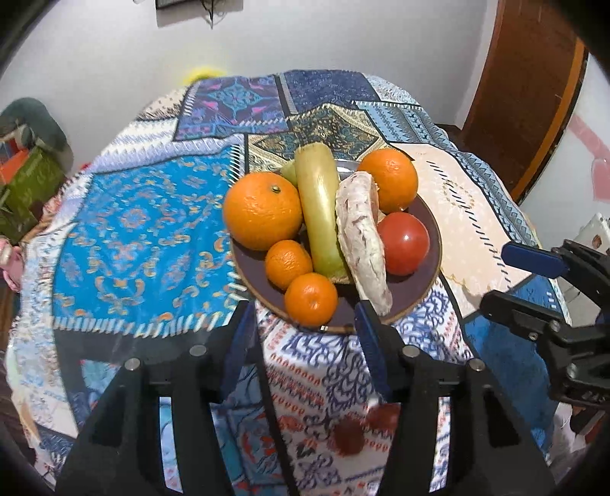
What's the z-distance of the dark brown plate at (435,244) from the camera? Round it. 19 centimeters
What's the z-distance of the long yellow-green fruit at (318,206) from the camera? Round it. 17 centimeters
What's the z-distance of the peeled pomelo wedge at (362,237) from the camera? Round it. 14 centimeters
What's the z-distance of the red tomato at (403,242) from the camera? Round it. 16 centimeters
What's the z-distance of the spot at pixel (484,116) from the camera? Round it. 131 centimeters
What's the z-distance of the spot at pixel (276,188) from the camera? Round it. 17 centimeters
